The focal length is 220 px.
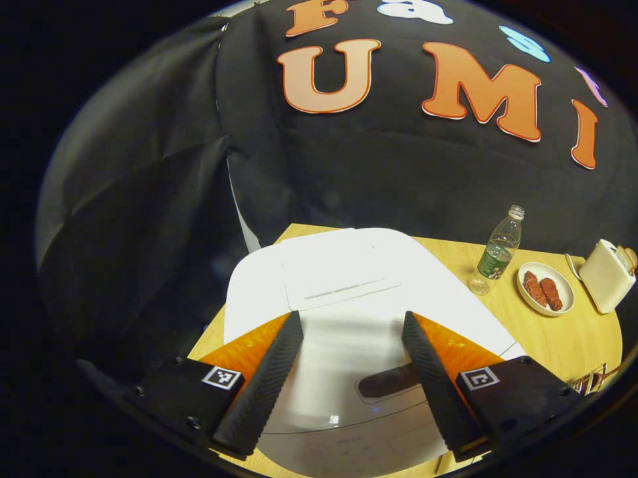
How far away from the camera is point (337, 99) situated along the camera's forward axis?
0.469 metres

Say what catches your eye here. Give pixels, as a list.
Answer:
- white rice cooker (350, 299)

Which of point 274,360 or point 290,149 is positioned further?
point 290,149

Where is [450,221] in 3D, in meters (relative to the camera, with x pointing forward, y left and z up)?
(0.549, -0.394, 0.062)

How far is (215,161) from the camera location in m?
0.687

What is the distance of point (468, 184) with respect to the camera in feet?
1.511

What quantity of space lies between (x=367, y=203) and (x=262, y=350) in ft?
1.957

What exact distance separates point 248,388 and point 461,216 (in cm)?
66.1

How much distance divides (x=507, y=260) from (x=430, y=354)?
0.371 meters

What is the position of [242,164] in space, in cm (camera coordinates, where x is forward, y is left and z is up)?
(75.3, 30.8, 32.9)

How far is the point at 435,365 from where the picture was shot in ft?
0.248

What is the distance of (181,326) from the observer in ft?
1.957

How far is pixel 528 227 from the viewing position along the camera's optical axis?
426 millimetres

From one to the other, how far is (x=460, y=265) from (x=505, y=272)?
0.140 meters

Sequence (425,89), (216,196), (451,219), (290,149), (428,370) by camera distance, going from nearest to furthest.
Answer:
(428,370) < (425,89) < (451,219) < (290,149) < (216,196)

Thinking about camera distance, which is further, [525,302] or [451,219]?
[451,219]

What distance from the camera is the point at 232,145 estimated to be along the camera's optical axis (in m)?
0.703

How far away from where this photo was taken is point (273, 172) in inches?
30.02
